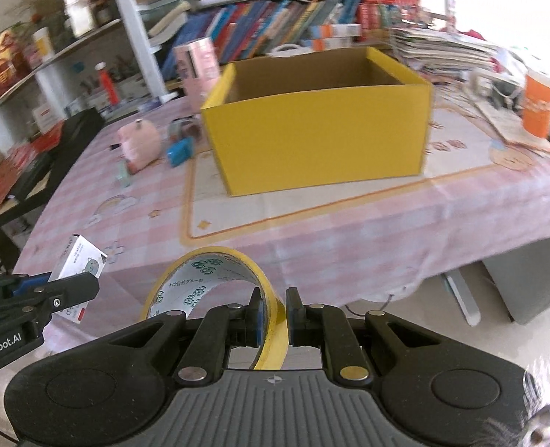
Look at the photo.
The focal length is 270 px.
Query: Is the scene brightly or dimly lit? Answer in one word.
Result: Brightly
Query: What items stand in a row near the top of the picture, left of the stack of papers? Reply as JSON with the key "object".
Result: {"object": "books"}
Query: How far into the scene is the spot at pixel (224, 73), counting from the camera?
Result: 344 mm
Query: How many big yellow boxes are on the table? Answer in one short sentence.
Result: There is one big yellow box on the table.
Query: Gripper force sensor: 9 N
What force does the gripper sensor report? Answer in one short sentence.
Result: The gripper force sensor reports 9 N.
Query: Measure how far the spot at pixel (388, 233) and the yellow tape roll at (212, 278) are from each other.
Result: 211 mm
